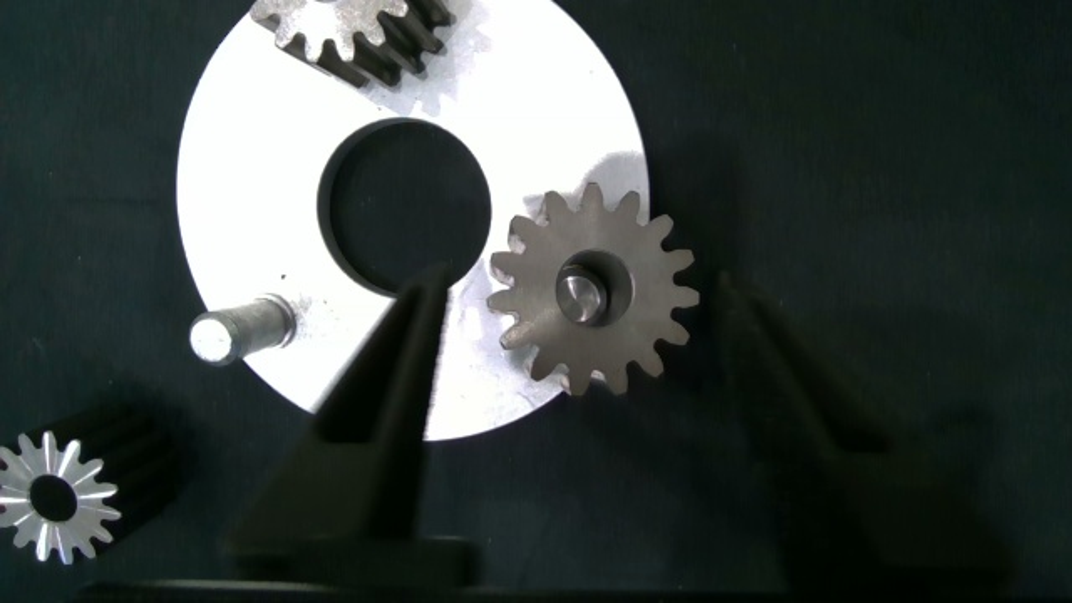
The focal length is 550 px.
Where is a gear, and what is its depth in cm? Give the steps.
Location: (593, 295)
Opposite edges: (589, 186), (596, 375)
Apparent size = √((596 - 589)² + (375 - 186)²) = 189 px
True size ≈ 4.2 cm
Distance from the camera = focal length × true size / apparent size = 550 × 4.2 / 189 = 12.2 cm
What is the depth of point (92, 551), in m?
0.161
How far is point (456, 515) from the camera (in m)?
0.174
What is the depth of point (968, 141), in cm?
14.5
